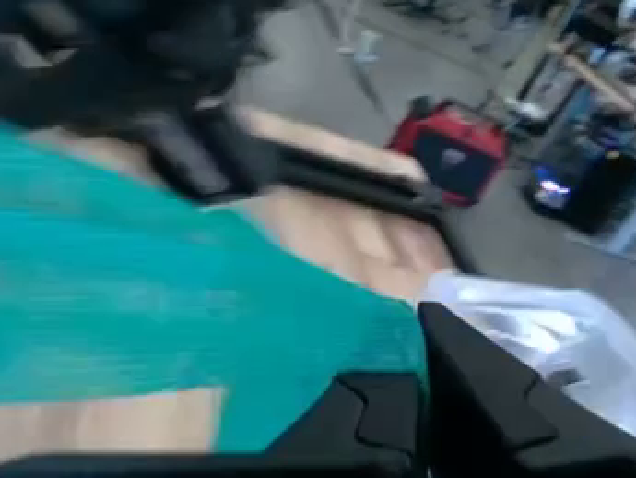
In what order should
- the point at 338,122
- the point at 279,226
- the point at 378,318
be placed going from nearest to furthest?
the point at 378,318
the point at 279,226
the point at 338,122

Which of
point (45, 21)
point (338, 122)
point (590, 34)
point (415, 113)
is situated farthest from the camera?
point (590, 34)

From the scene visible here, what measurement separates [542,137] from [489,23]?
1320 mm

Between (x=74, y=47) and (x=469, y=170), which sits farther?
(x=469, y=170)

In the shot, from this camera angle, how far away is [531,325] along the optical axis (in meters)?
0.384

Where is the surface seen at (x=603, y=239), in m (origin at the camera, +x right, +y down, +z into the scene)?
(1.628, -0.001, 3.290)

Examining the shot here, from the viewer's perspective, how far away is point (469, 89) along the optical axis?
4129 millimetres

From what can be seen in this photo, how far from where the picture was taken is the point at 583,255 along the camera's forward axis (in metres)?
2.990

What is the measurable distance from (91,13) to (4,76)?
32 millimetres

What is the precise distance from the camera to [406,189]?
2.645 feet

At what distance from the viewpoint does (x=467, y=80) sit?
434.3cm

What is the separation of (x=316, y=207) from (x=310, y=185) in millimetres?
37

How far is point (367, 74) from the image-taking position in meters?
3.549

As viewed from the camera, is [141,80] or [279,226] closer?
[141,80]

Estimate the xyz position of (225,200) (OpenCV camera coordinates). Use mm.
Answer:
(-37, -16, 245)

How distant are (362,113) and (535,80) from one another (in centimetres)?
150.9

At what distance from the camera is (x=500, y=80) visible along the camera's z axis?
448.1 centimetres

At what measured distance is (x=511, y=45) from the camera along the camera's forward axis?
4.626 meters

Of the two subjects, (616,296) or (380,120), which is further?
(380,120)

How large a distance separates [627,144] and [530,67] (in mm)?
1164

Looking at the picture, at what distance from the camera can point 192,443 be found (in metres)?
0.394

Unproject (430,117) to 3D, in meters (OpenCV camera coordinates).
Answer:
(0.498, -0.536, 2.591)

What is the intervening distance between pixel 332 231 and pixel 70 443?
14.64 inches
